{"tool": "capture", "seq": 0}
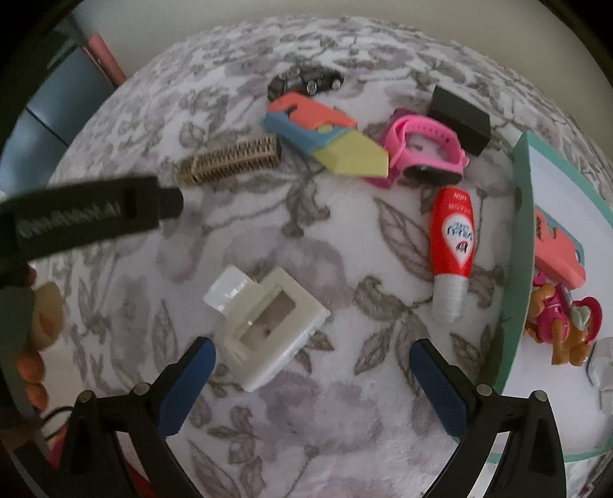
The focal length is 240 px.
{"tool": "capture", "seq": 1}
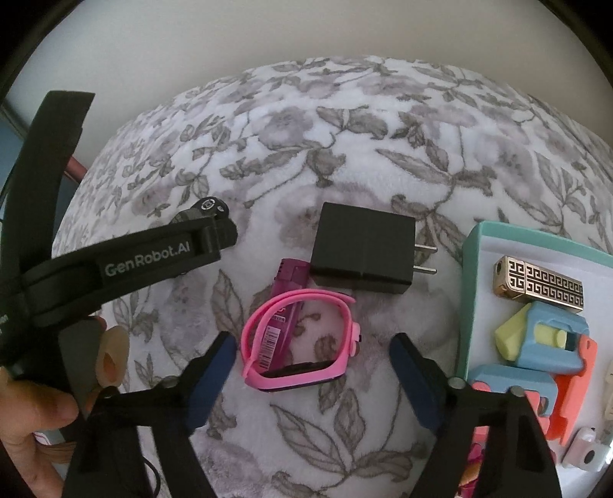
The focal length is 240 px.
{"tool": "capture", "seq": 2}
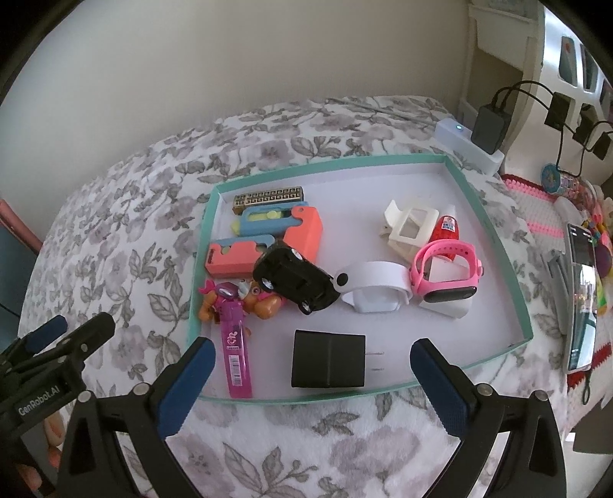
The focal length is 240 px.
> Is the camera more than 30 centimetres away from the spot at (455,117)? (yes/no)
yes
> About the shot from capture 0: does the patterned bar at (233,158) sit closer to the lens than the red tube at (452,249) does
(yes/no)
no
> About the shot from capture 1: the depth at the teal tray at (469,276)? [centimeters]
approx. 10.1 centimetres
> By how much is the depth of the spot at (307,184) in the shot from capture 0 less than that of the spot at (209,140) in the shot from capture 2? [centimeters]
23.3 centimetres
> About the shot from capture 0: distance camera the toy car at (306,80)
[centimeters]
approx. 15.2 centimetres
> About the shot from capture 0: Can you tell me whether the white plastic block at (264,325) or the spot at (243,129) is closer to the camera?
the white plastic block at (264,325)
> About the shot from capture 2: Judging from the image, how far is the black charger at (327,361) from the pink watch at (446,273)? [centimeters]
approx. 11.6 centimetres
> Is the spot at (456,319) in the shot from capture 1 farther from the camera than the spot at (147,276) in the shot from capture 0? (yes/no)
no
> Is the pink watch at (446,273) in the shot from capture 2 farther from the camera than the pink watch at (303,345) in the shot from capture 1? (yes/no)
yes
